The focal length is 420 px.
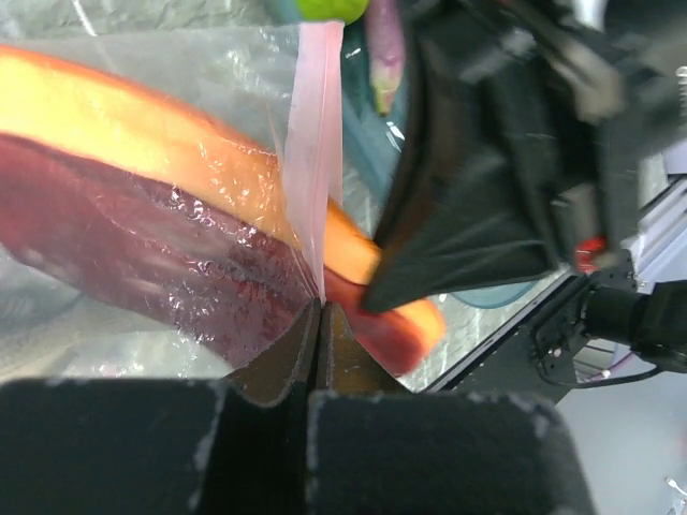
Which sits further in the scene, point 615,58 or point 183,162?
point 183,162

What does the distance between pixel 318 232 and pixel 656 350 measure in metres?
0.421

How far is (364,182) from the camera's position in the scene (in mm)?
357

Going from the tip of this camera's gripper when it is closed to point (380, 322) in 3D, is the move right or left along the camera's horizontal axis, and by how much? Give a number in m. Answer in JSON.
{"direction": "right", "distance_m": 0.022}

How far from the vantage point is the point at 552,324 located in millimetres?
479

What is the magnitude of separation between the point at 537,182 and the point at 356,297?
8.6 cm

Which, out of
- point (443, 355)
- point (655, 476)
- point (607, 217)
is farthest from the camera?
point (655, 476)

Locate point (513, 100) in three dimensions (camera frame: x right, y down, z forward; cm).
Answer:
(3.8, -3.5, 9.1)

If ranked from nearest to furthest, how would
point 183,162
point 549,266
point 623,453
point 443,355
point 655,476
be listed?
point 549,266 < point 183,162 < point 443,355 < point 623,453 < point 655,476

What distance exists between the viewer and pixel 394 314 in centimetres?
18.1

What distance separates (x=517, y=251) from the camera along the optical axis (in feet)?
0.507

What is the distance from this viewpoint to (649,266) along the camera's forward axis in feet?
1.930

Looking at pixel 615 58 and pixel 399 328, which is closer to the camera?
pixel 615 58

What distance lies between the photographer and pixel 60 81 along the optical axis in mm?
162

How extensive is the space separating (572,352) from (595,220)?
450 mm

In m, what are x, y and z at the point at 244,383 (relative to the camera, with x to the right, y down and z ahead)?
(-0.018, 0.022, 0.076)

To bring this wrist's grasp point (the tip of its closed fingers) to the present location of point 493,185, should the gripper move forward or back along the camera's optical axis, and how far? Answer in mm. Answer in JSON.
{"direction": "back", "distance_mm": 25}

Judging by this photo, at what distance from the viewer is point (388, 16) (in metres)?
0.306

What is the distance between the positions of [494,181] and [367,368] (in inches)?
2.72

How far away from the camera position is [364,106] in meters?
0.350

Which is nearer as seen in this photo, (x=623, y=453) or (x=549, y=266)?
(x=549, y=266)

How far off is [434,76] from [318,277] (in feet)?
0.277

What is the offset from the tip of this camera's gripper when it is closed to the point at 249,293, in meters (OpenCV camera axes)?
(-0.036, -0.003, 0.040)

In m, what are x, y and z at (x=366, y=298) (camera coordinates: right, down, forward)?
(0.010, 0.016, 0.173)

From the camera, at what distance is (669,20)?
97mm

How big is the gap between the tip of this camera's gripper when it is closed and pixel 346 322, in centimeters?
2.9

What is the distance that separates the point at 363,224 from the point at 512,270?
0.209m
